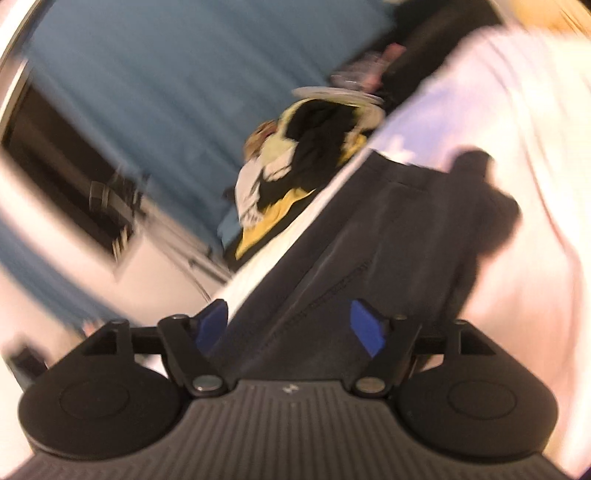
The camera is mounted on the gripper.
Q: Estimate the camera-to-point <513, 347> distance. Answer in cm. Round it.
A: Looks like 13 cm.
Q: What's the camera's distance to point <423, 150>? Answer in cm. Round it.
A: Looks like 34 cm.
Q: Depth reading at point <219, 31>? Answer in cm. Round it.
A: It's about 105 cm away.
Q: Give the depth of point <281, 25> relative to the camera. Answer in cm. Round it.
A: Close to 109 cm.
